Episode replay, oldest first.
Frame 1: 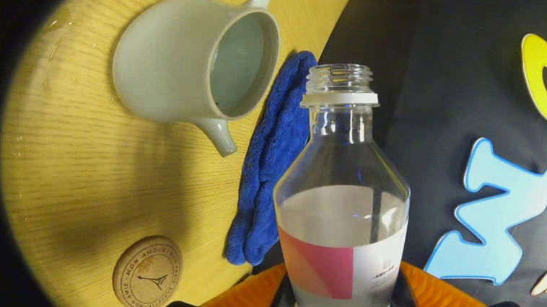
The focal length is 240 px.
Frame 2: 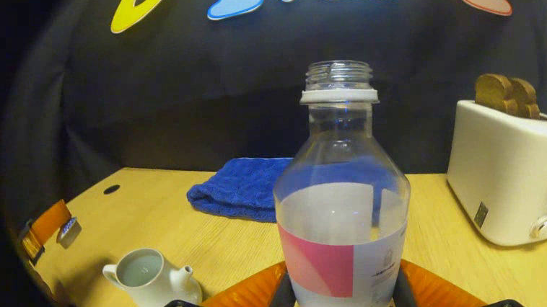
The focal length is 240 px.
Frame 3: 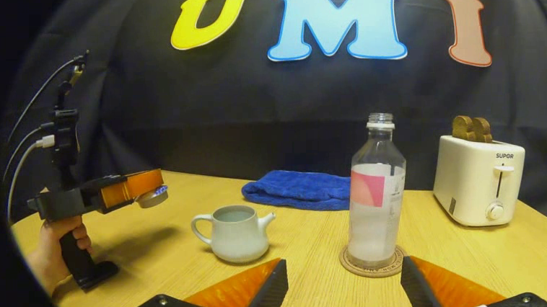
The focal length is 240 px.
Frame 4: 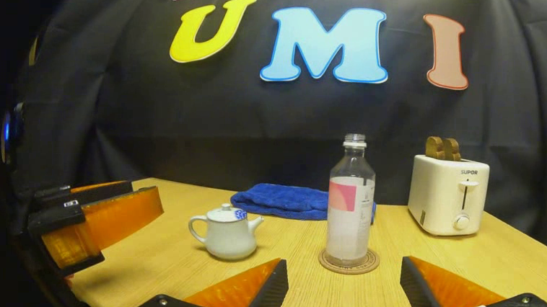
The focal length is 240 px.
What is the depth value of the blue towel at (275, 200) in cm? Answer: 50.8
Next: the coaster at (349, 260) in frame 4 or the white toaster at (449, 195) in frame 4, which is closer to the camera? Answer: coaster
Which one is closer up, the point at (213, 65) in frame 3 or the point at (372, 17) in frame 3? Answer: point at (372, 17) in frame 3
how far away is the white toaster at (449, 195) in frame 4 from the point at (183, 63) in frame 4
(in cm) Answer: 90.8
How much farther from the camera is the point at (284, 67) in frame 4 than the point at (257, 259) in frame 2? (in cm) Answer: 39.6
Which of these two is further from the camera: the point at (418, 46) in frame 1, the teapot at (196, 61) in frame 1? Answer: point at (418, 46) in frame 1
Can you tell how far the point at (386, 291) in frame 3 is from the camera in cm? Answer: 17.2
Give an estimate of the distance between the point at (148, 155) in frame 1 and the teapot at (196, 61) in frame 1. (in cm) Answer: 10.5
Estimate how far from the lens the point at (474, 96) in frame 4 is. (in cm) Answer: 46.7
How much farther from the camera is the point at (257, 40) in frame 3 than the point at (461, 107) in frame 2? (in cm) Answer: 35.4
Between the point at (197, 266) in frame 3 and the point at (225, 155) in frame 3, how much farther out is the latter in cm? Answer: 43.8
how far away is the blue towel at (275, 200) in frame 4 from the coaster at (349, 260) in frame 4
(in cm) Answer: 26.9
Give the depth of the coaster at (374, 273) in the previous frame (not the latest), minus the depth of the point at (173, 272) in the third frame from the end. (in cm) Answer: 4.7
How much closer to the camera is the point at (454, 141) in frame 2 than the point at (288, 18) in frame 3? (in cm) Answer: 28.1
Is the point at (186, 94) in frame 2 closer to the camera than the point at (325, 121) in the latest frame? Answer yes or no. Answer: yes
